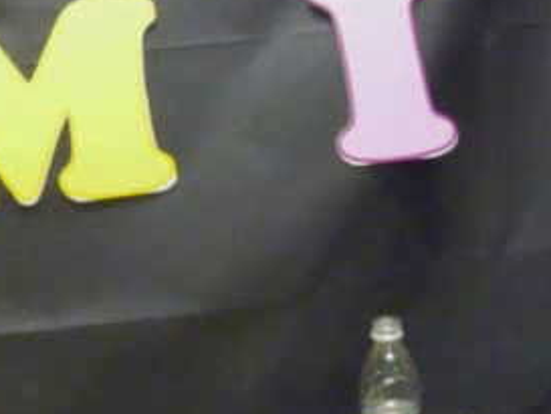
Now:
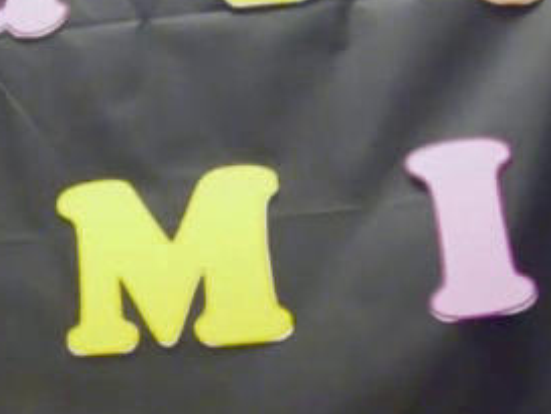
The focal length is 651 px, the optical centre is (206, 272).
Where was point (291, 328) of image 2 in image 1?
[174, 176]
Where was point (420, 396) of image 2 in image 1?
[326, 255]
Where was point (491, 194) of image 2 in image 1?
[404, 28]
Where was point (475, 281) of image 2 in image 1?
[387, 121]
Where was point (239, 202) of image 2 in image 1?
[109, 34]
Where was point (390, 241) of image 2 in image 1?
[287, 75]
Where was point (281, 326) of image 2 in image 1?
[162, 174]
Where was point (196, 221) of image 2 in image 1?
[58, 56]
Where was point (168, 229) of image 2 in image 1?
[25, 67]
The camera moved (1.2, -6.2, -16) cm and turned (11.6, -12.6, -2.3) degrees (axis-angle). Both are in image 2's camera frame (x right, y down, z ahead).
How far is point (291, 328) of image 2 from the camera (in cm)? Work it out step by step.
Match in image 1: (174, 176)
Lens distortion: too large to triangulate
Estimated depth ≈ 100.7 cm
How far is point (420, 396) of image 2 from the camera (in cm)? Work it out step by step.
Match in image 1: (326, 255)
Lens distortion: too large to triangulate
Estimated depth ≈ 96.1 cm
